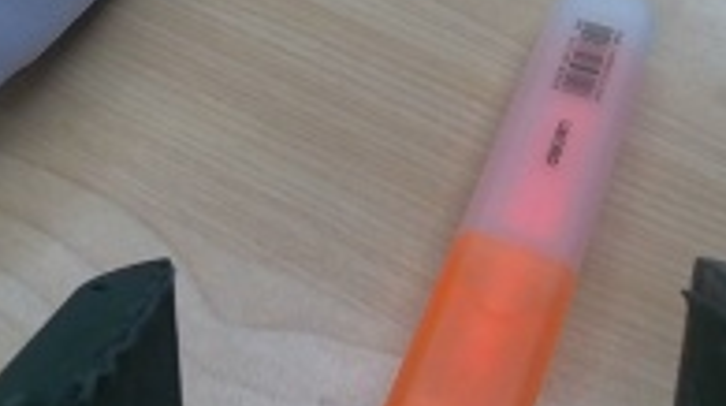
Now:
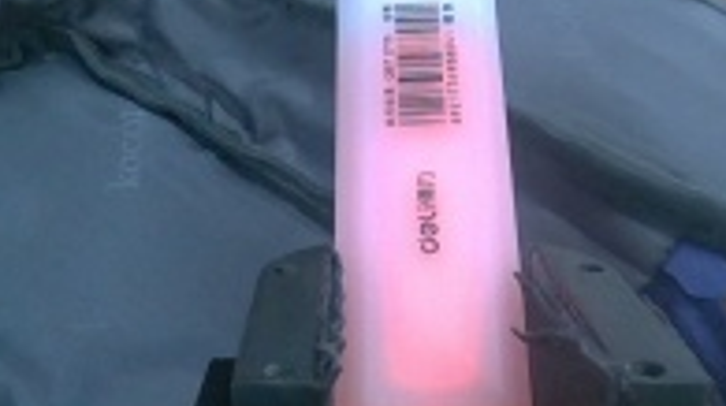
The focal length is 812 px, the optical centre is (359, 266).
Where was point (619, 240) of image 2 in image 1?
out of view
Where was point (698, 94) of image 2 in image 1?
out of view
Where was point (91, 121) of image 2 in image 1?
out of view
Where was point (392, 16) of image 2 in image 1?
moved
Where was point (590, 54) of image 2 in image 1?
out of view
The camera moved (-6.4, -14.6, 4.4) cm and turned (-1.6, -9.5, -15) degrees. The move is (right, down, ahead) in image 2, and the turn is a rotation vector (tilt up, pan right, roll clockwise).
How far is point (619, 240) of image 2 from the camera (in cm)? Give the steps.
Same point in image 1: out of view, so can't triangulate
Depth ≈ 17.0 cm
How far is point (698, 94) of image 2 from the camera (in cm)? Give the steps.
Same point in image 1: out of view, so can't triangulate
Depth ≈ 18.5 cm
